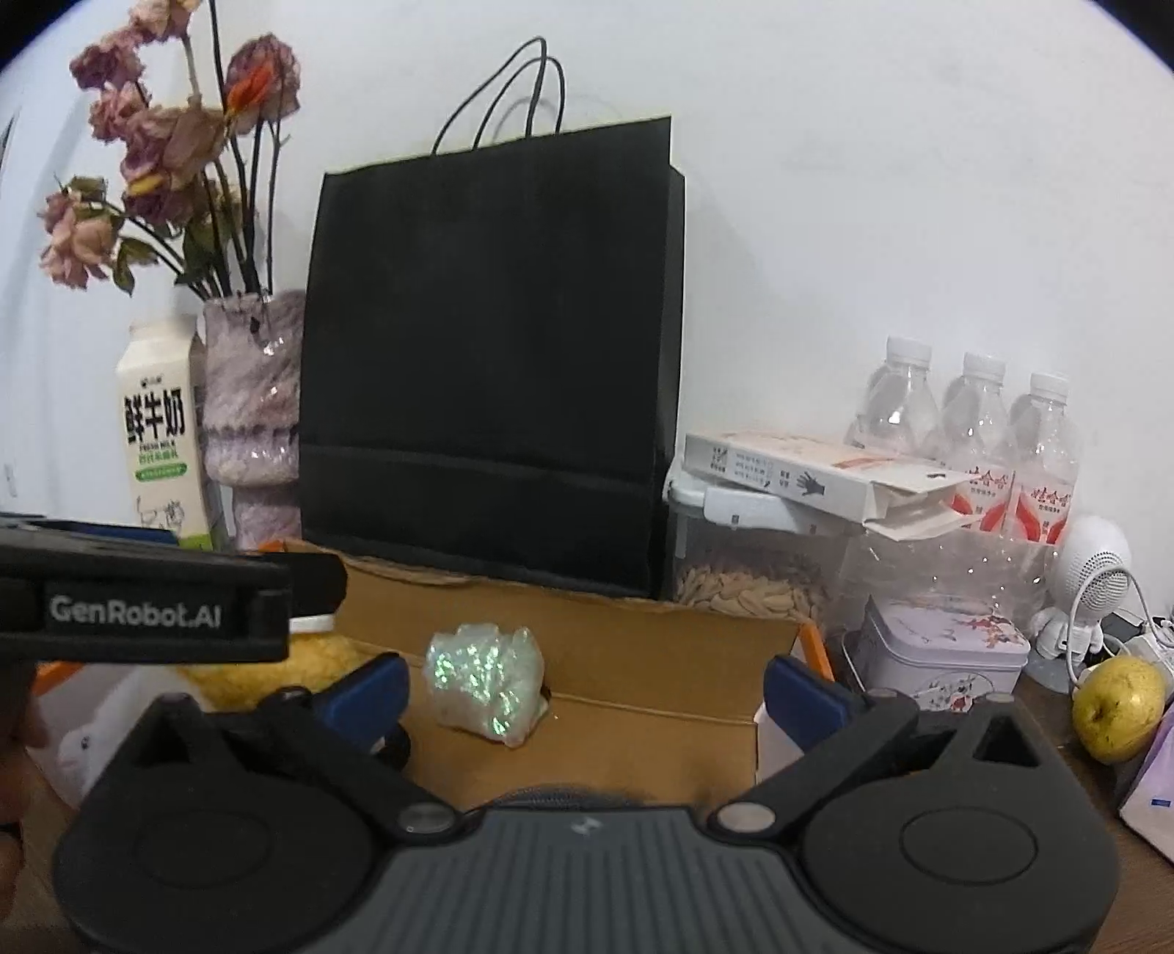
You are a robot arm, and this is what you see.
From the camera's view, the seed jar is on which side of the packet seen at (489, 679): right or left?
right

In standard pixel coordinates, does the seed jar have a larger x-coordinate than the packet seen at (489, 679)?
yes

